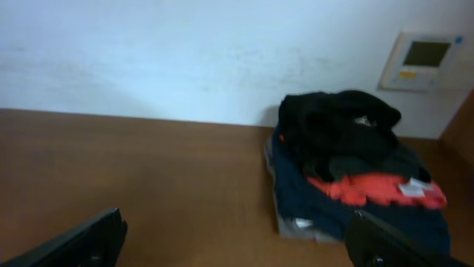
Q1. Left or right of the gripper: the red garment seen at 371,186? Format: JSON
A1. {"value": "right"}

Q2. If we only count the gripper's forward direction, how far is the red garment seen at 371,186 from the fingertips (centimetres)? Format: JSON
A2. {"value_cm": 23.4}

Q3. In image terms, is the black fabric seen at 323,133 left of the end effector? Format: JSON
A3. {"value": false}

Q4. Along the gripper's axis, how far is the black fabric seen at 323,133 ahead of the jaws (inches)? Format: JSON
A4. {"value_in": 11.5}

